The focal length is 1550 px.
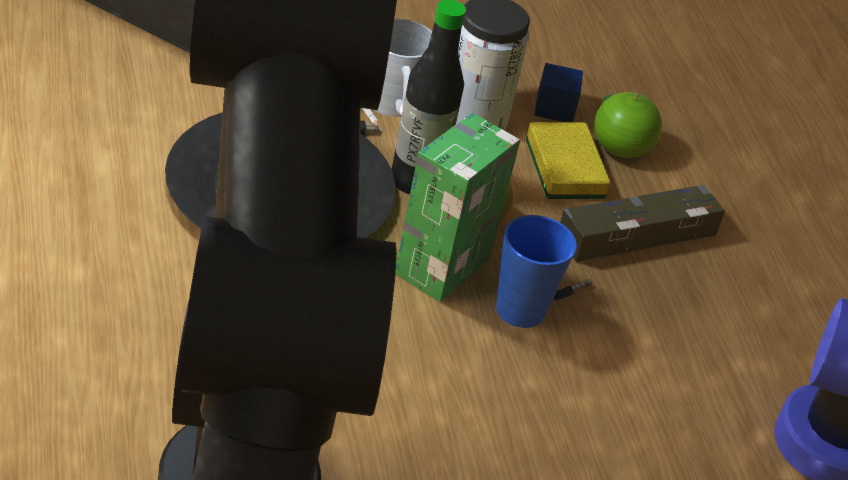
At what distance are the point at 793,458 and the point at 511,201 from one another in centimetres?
40.5

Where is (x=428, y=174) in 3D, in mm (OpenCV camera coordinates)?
(4, -64, 1520)

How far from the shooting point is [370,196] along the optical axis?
169.0 centimetres

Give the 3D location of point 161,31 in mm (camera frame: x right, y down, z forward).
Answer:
(-313, -249, 1848)

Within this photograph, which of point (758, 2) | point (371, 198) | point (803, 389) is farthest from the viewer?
point (758, 2)

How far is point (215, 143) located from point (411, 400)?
1.338ft

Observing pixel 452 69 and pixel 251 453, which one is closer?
pixel 251 453

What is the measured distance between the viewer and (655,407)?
1.539m

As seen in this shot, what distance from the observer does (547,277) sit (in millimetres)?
1535

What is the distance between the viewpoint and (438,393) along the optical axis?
59.31 inches

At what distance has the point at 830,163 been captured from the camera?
6.208 ft

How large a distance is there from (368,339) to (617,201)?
0.848 m

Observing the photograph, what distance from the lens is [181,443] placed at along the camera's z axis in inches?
53.75

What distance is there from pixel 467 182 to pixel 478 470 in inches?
10.82

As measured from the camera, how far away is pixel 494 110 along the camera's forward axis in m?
1.786

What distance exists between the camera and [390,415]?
4.841ft

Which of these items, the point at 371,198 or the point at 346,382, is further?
the point at 371,198
